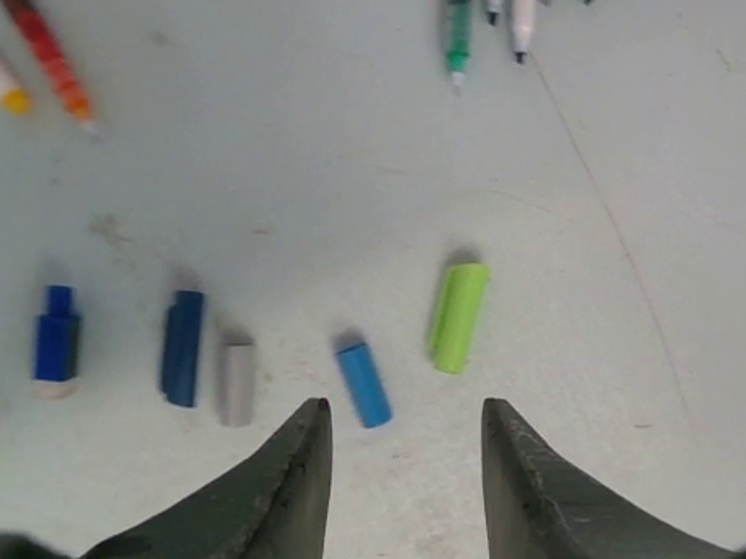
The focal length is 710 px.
To line up the gripper with the dark blue cap at x=59, y=322, which way, right or left, should the gripper be moved in the camera's view? Answer: Left
Pushing it toward the image centre, which direction does the dark blue cap at x=59, y=322 go: left or right? Answer: Right
